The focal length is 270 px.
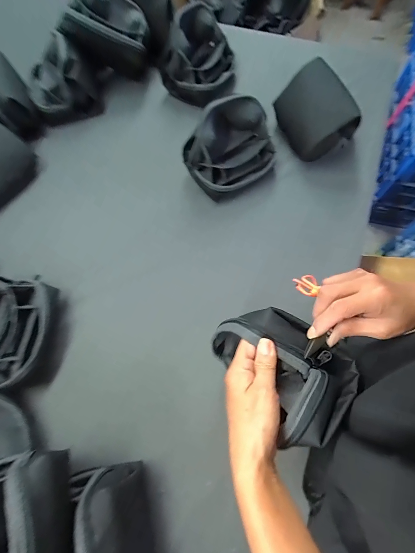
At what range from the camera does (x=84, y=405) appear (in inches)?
18.05

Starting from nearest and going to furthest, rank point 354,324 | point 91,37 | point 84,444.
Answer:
1. point 354,324
2. point 84,444
3. point 91,37

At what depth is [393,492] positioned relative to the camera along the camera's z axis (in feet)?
0.620

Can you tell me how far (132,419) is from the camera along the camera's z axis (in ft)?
1.564

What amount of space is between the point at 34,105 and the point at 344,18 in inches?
79.75

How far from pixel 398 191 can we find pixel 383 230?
9.50 inches

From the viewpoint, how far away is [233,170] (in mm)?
520

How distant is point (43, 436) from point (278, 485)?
14.41 inches

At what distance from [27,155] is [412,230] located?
4.421ft

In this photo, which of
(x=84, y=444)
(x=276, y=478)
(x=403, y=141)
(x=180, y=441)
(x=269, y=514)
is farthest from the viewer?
(x=403, y=141)

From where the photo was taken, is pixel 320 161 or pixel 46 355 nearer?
pixel 46 355

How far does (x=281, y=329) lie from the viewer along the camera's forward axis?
0.894 feet

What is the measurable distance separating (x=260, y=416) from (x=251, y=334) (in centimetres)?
7.6

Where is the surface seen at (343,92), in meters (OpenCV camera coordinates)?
(0.284, -0.385, 0.559)

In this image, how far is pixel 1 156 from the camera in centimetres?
54.9

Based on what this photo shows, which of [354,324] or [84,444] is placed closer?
[354,324]

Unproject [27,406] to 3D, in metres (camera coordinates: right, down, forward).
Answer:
(-0.283, 0.204, 0.420)

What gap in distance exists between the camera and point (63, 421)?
16.94 inches

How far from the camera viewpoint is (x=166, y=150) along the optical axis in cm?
71.2

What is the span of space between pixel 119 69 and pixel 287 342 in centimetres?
82.5

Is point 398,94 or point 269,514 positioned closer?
point 269,514

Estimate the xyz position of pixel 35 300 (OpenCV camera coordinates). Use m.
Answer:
(-0.278, 0.039, 0.433)

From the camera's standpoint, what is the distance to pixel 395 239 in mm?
1208
